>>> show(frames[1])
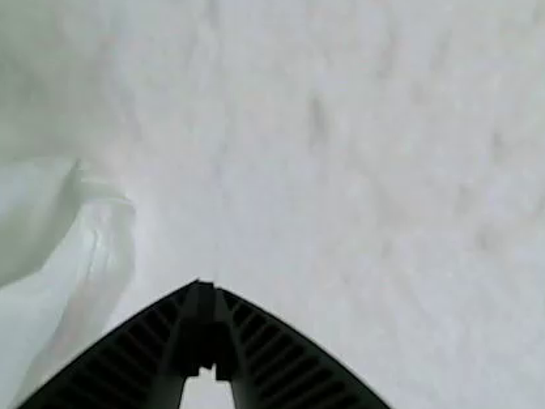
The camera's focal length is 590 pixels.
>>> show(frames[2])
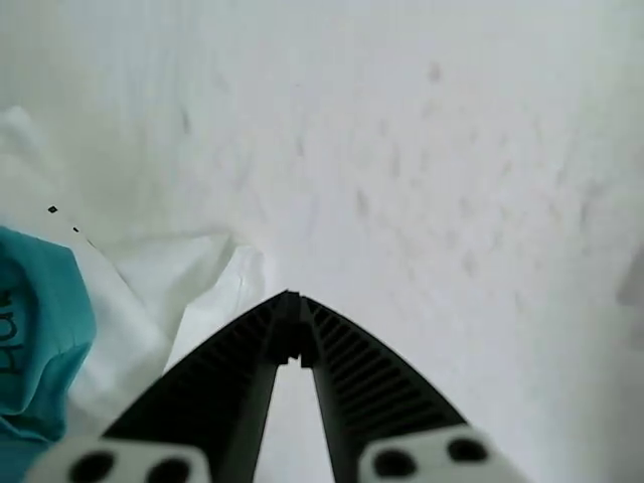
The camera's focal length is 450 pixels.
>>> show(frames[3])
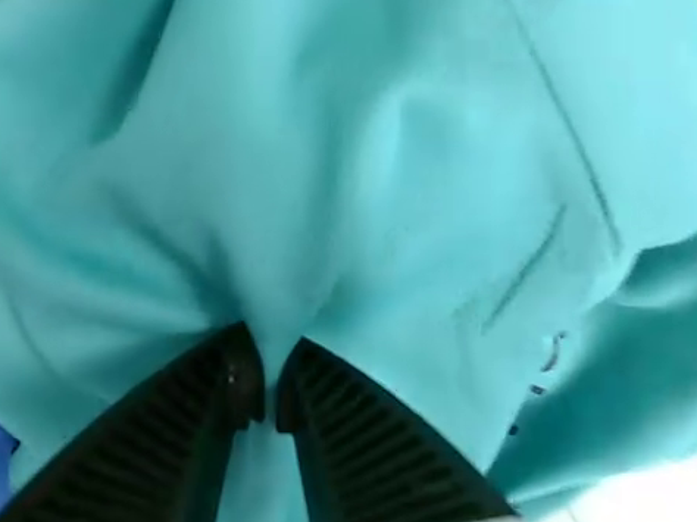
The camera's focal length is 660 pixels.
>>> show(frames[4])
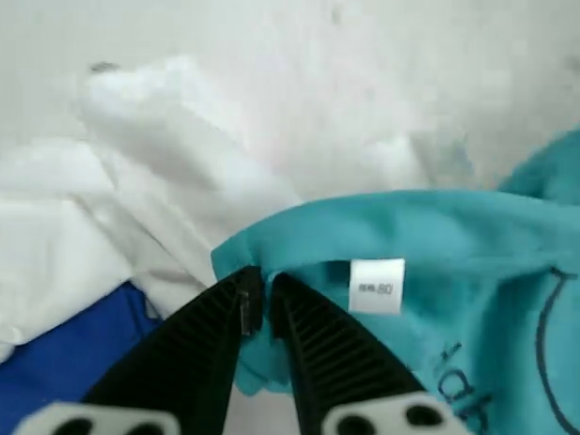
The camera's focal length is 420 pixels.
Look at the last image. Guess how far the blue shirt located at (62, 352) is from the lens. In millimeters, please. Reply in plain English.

It's about 202 mm away.

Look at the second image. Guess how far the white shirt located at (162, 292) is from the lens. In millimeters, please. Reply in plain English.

About 233 mm from the camera.

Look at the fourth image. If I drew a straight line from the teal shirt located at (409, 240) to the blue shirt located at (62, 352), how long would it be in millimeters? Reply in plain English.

Just about 171 mm.

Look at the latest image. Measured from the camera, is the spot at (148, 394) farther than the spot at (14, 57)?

no

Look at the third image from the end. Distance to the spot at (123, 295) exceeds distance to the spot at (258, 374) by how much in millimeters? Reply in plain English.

121 mm behind.

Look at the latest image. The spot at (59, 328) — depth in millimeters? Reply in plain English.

The depth is 207 mm.

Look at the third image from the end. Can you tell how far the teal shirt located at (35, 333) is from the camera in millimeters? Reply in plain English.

The teal shirt located at (35, 333) sits about 201 mm away.

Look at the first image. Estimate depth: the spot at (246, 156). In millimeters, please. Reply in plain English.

Depth: 176 mm.

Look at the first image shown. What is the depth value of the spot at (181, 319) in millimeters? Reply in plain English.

117 mm, roughly.

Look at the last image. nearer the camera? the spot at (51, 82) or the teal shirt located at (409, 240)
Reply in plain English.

Going with the teal shirt located at (409, 240).

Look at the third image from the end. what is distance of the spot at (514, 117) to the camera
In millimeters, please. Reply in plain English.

I'd estimate 241 mm.

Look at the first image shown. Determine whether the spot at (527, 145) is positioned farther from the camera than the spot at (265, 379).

yes

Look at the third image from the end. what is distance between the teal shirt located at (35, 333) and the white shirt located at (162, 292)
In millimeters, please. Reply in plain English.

Looks like 57 mm.

